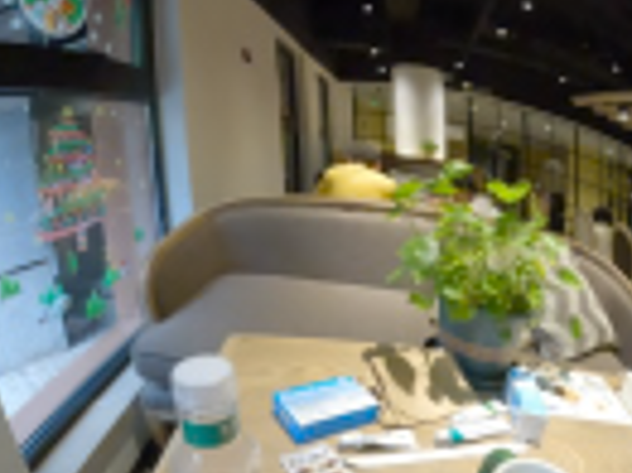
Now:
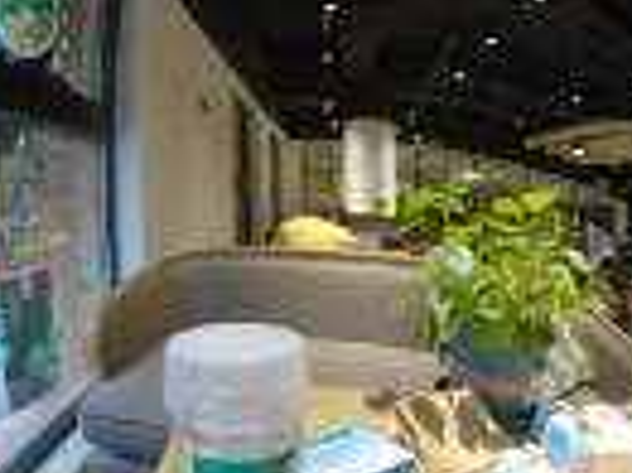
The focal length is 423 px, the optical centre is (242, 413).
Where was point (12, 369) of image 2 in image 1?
[69, 312]
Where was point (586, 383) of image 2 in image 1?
[607, 347]
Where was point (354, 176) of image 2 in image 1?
[404, 119]
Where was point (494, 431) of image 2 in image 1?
[463, 388]
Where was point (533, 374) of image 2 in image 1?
[503, 342]
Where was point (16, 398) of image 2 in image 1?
[73, 335]
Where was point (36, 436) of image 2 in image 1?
[94, 372]
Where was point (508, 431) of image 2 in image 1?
[478, 389]
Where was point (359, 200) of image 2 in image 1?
[409, 142]
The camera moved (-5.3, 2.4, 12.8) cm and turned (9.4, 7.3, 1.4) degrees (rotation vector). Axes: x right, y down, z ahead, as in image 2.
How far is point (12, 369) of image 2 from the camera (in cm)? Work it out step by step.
Match in image 1: (69, 312)
Lens distortion: too large to triangulate
Depth: about 101.5 cm
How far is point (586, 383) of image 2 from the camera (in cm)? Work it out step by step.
Match in image 1: (607, 347)
Lens distortion: too large to triangulate
Depth: about 109.5 cm
